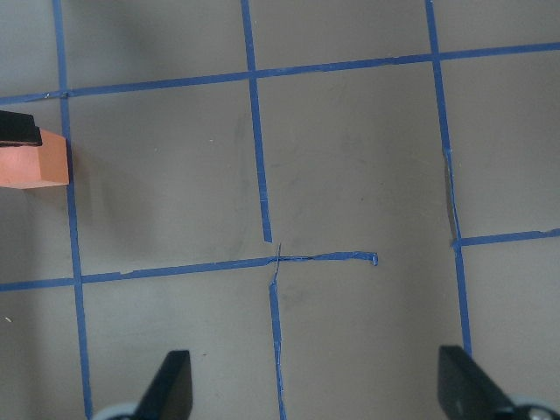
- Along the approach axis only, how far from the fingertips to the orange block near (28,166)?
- Roughly 0.300 metres.
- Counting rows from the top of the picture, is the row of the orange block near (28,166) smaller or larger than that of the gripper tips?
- Smaller.
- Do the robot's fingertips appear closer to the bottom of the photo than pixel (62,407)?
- No.
